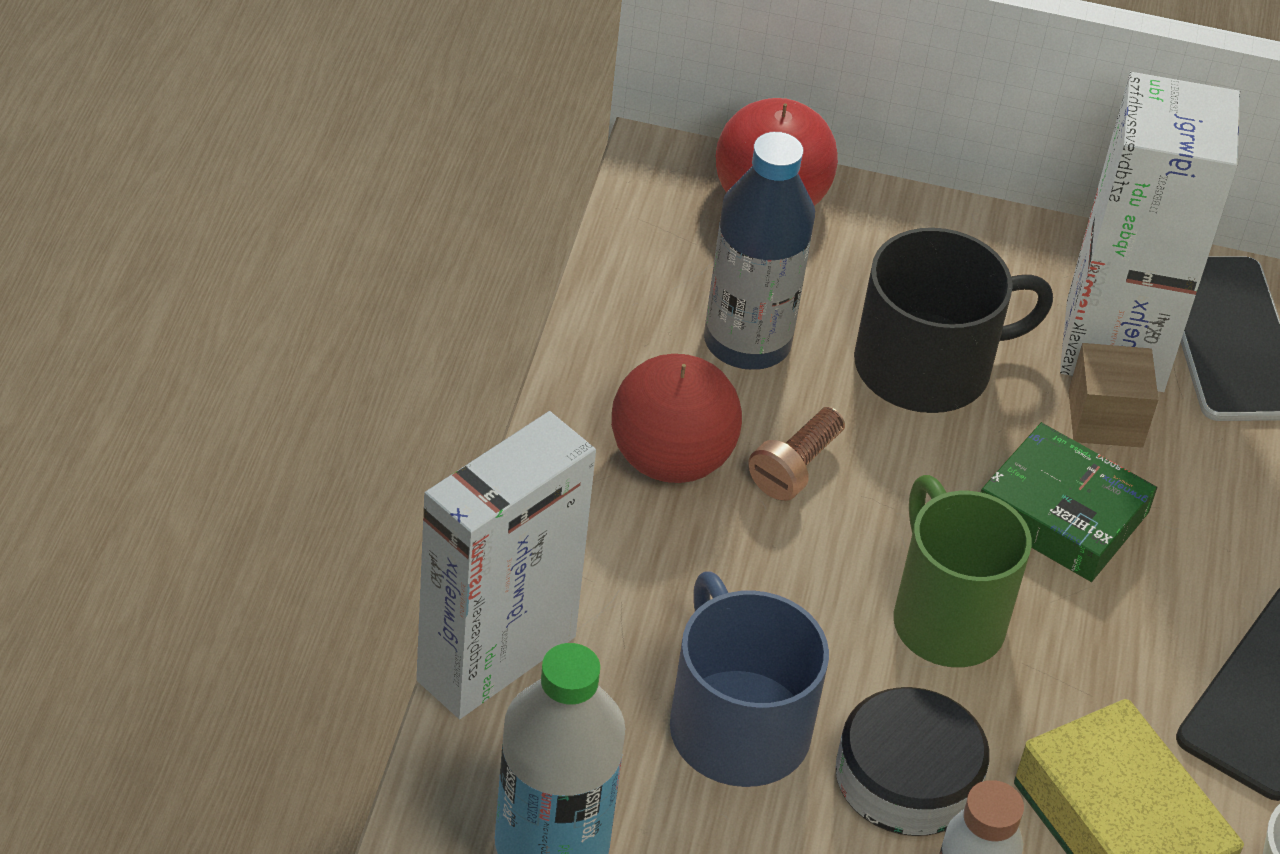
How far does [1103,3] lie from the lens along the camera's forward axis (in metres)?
3.245

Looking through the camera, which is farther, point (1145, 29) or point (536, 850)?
point (1145, 29)

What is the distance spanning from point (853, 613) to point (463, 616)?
0.271 m

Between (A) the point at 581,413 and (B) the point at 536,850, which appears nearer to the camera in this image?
(B) the point at 536,850

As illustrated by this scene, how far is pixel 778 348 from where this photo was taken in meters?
1.834

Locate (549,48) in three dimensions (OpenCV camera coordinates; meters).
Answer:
(-0.100, -0.417, 3.108)

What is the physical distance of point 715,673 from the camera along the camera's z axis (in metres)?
1.664

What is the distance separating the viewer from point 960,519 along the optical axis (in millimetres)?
1689

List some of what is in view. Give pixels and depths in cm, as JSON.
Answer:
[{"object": "block", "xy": [1113, 395], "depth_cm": 178.9}]

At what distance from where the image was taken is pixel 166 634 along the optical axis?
252.1cm

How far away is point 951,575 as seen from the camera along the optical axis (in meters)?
1.630

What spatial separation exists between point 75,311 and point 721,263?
115.9 centimetres

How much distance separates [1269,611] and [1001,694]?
0.184 metres

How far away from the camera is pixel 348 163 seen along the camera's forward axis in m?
2.956

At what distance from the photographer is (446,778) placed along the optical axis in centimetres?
160.3

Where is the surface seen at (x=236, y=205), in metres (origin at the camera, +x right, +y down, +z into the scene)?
(-0.415, -0.228, 2.899)

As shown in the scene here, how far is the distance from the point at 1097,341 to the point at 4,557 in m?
1.153
